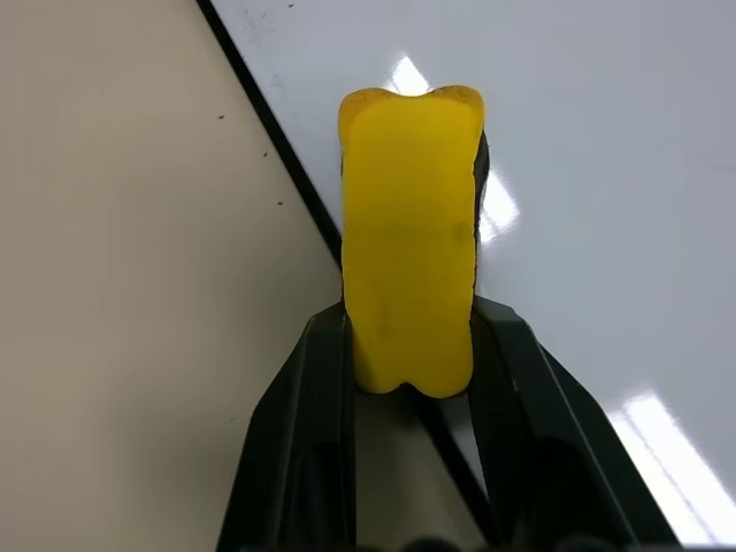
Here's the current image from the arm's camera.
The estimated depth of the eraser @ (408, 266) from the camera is 9 cm.
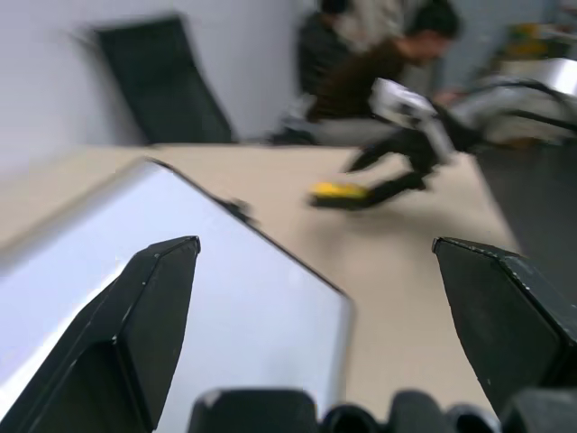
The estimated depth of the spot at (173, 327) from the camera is 8 cm.
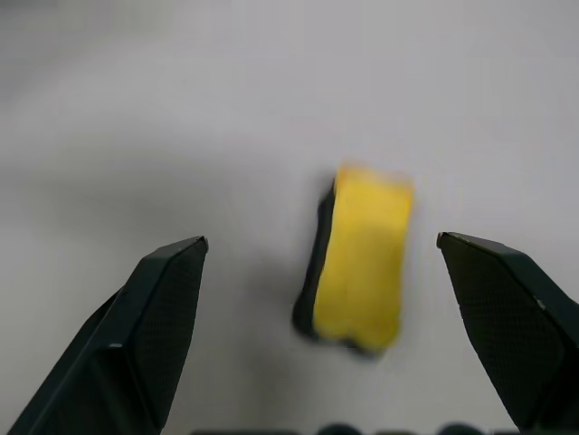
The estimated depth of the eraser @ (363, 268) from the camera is 15 cm.
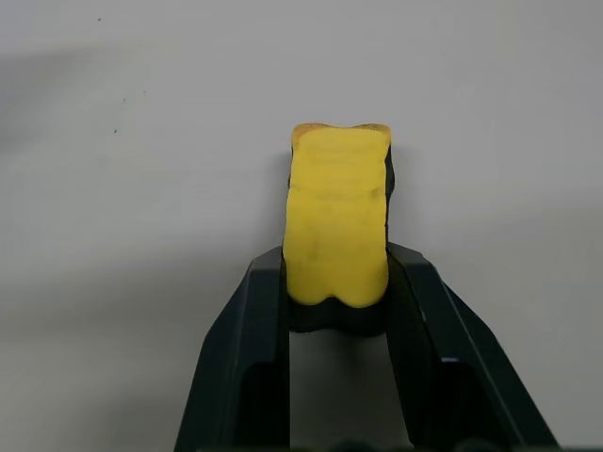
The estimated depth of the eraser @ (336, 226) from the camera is 9 cm.
